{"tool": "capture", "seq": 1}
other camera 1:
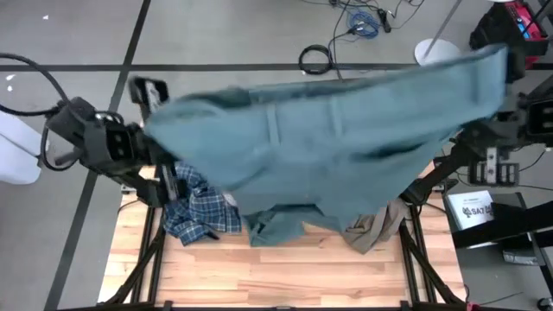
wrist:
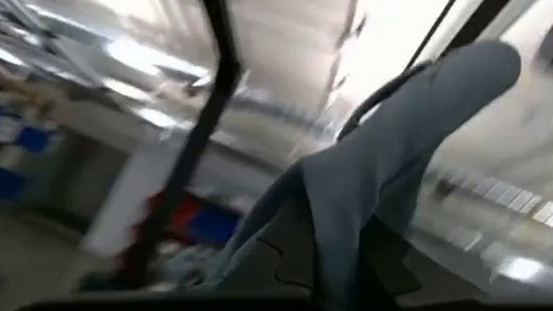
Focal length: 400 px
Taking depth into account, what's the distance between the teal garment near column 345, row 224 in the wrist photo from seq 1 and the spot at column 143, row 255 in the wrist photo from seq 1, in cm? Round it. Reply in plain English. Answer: Measured in 3D, the distance from the teal garment near column 345, row 224 in the wrist photo from seq 1 to the spot at column 143, row 255 in the wrist photo from seq 1 is 74 centimeters.
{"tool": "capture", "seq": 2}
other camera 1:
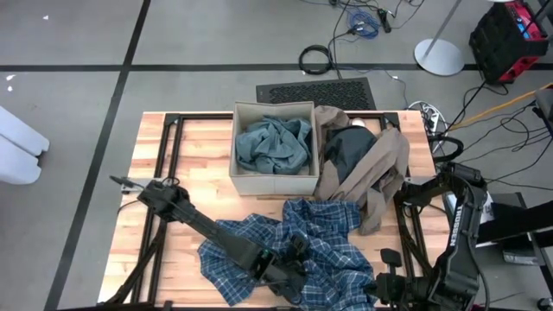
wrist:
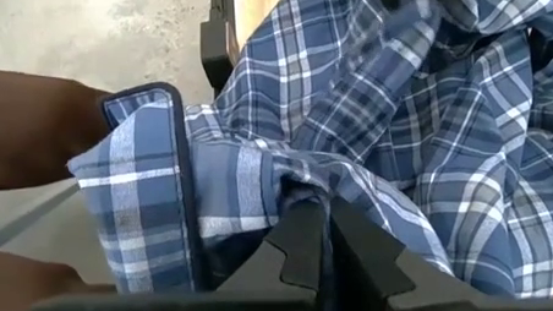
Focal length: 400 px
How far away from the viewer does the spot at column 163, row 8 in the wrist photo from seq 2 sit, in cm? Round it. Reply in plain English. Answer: The photo places the spot at column 163, row 8 in the wrist photo from seq 2 at a depth of 133 centimeters.
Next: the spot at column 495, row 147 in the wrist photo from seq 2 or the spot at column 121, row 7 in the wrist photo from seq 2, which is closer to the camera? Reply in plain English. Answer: When the spot at column 495, row 147 in the wrist photo from seq 2 and the spot at column 121, row 7 in the wrist photo from seq 2 are compared by distance to the camera, the closer is the spot at column 495, row 147 in the wrist photo from seq 2.
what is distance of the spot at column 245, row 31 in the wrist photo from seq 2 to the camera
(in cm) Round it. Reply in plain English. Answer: The photo places the spot at column 245, row 31 in the wrist photo from seq 2 at a depth of 41 centimeters.
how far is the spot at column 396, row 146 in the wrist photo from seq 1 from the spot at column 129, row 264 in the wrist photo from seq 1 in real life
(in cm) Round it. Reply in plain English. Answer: The straight-line distance between the spot at column 129, row 264 in the wrist photo from seq 1 and the spot at column 396, row 146 in the wrist photo from seq 1 is 75 centimeters.
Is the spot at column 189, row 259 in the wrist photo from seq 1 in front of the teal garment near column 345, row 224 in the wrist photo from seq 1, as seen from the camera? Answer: no
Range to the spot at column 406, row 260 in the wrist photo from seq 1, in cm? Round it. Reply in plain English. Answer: The range from the camera to the spot at column 406, row 260 in the wrist photo from seq 1 is 7 centimeters.
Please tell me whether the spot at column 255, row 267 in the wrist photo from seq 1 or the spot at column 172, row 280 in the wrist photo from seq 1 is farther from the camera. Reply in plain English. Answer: From the camera's viewpoint, the farther of the spot at column 255, row 267 in the wrist photo from seq 1 and the spot at column 172, row 280 in the wrist photo from seq 1 is the spot at column 172, row 280 in the wrist photo from seq 1.
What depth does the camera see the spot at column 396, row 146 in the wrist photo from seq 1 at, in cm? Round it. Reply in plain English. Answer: The photo places the spot at column 396, row 146 in the wrist photo from seq 1 at a depth of 8 centimeters.
